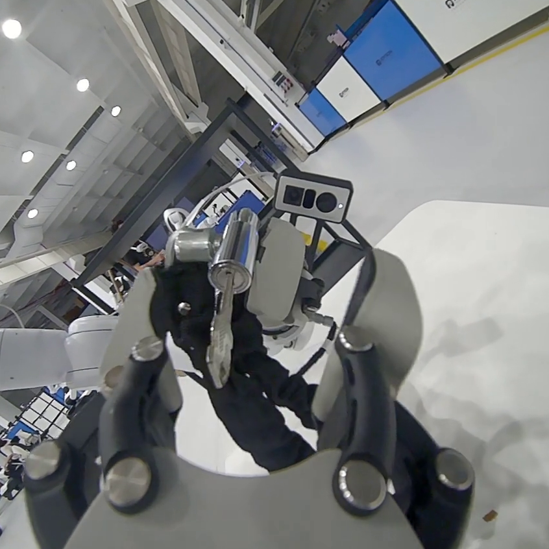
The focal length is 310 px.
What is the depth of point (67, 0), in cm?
355.9
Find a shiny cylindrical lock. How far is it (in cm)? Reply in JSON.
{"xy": [235, 259], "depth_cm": 13.1}
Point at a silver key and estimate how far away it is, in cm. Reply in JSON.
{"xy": [220, 330], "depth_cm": 13.1}
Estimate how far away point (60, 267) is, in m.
6.473
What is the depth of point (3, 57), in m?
3.446
